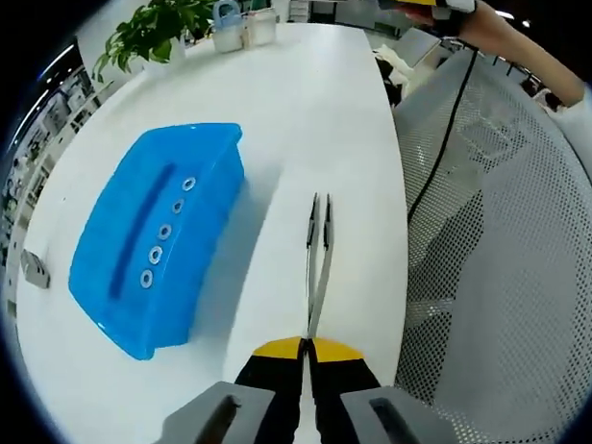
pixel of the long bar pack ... Long bar pack not found
the slim metal tweezers z distance from camera (cm) ... 13.6
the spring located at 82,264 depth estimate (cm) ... No spring in view
the shallow blue plastic container located at 154,238 range from camera (cm) ... 14.9
